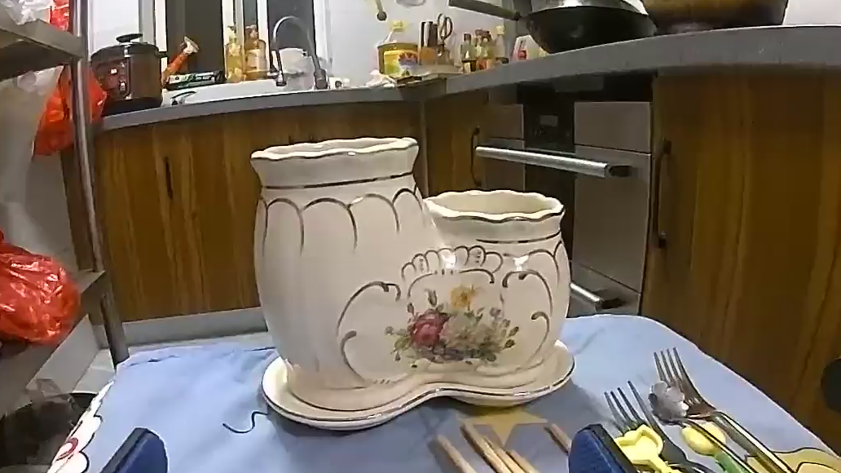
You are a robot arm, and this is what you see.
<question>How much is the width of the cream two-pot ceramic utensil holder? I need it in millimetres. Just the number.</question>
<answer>161</answer>
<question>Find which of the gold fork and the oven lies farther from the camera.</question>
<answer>oven</answer>
